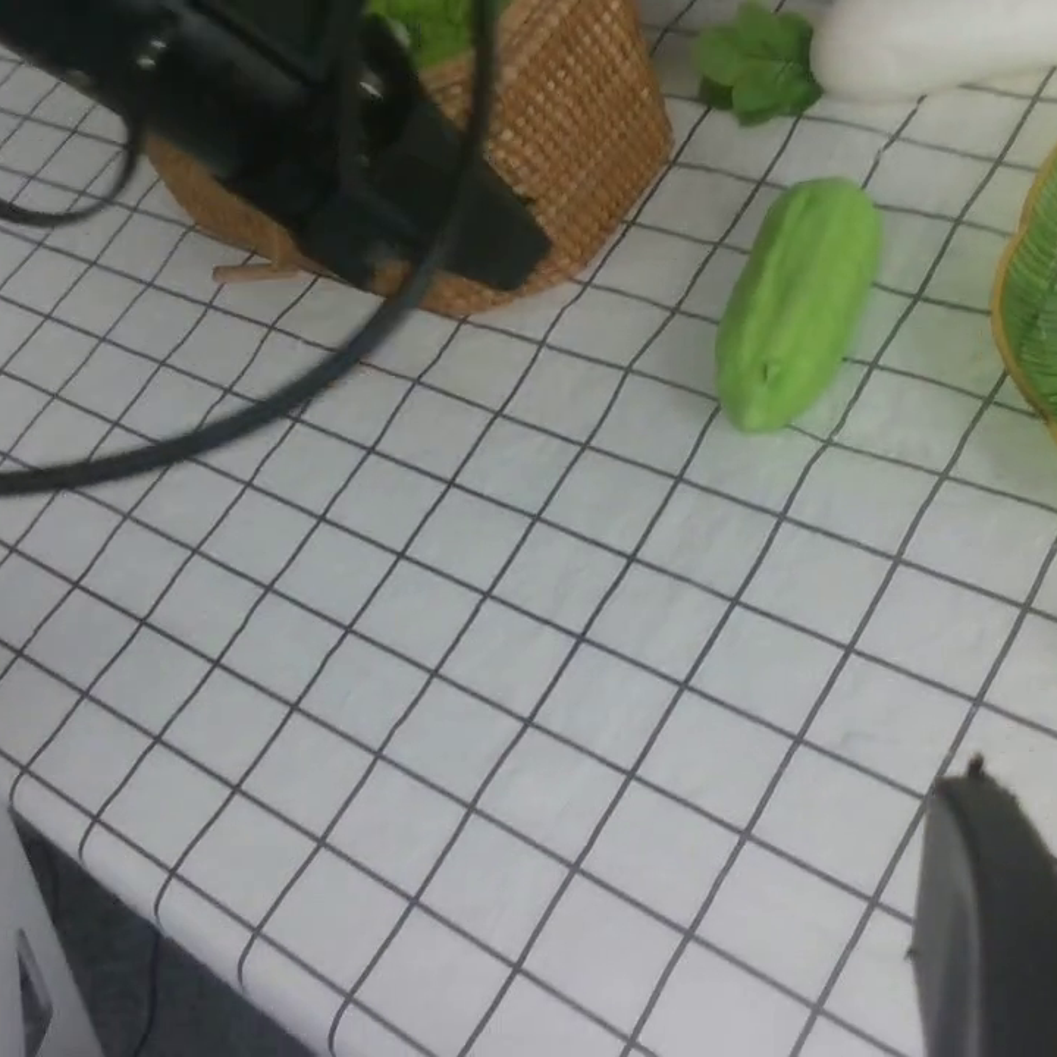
Can the hand, opened 94 mm, get around the green gourd at pixel [796, 303]? Answer yes or no.
yes
